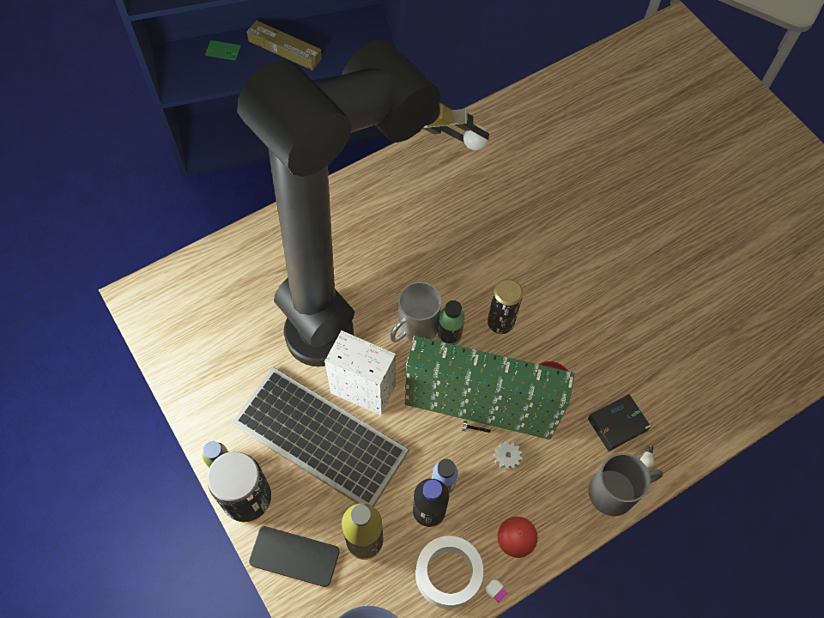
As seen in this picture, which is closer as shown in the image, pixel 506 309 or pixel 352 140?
pixel 506 309

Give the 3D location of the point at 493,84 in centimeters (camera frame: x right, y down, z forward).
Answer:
(25.7, -71.1, 277.3)

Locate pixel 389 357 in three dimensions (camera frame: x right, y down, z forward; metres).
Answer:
(-0.039, 0.083, 1.494)

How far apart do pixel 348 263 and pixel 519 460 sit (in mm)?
516

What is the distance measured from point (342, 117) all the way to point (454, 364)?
520mm

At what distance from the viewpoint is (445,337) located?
164.3 cm

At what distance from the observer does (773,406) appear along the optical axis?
5.358 feet

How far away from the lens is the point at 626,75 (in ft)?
6.47

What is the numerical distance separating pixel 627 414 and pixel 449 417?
1.060 ft

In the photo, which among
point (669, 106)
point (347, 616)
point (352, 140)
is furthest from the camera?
point (352, 140)

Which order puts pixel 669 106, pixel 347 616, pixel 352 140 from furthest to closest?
pixel 352 140 > pixel 669 106 > pixel 347 616

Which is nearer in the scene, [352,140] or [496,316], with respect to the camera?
[496,316]

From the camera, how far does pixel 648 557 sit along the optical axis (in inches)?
84.19

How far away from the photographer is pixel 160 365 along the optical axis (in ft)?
5.41

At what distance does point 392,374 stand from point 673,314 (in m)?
0.58

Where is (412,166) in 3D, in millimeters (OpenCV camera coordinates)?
(1, -303, 1856)

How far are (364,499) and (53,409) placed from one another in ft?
3.72

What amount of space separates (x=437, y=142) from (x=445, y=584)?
3.010ft

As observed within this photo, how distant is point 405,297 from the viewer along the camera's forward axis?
1643 mm

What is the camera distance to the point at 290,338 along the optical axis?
1.64 meters

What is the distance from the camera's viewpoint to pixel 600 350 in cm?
167.7

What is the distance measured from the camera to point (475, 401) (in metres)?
1.52
